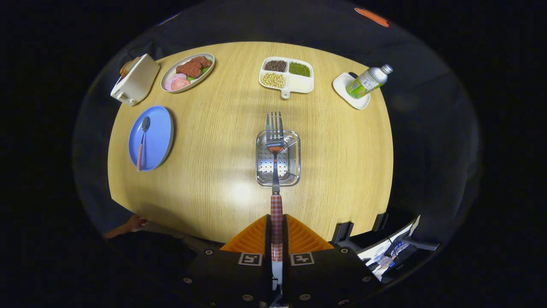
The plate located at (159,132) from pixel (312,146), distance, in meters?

0.435 m

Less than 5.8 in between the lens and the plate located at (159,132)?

No

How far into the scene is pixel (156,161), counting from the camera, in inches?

11.2 in

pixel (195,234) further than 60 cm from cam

No

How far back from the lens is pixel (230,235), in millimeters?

317 mm

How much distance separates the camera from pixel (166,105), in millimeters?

306 mm

